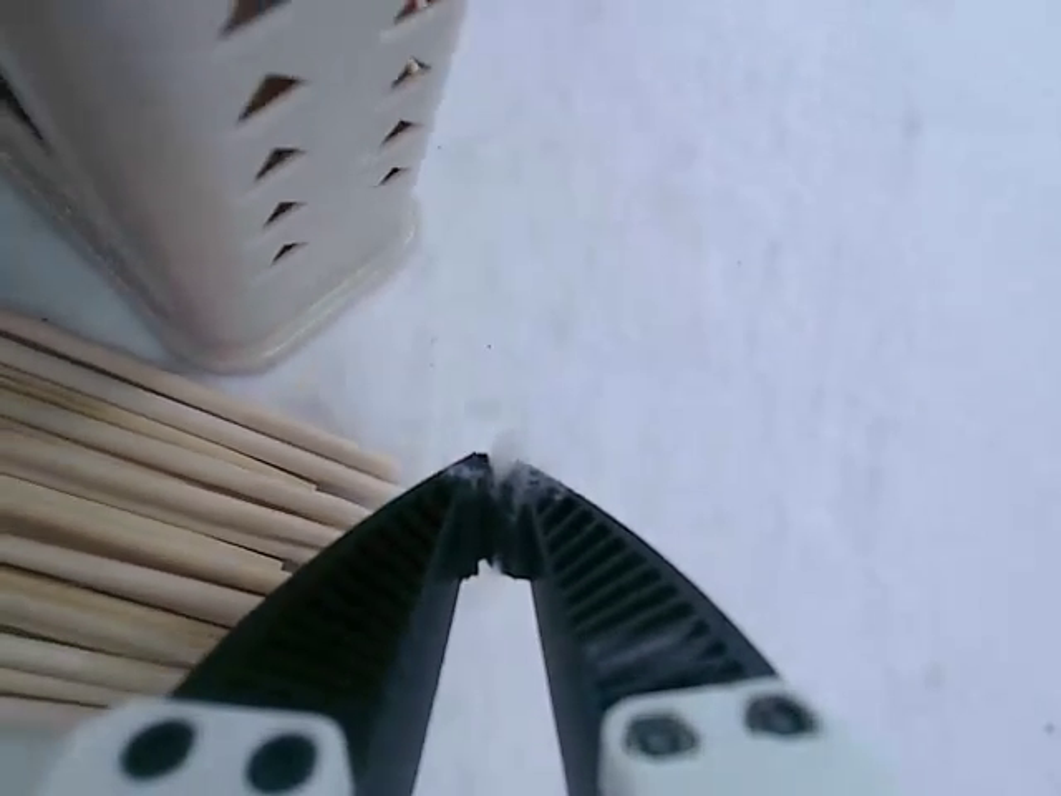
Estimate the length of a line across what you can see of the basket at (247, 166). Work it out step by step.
Real size ~ 9.8 cm
Edge pixels: (22, 186), (413, 186)
Size in pixels = 413 - 22 = 391 px
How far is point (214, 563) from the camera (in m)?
0.165
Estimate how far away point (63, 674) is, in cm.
15.4
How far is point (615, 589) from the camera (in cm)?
10.4
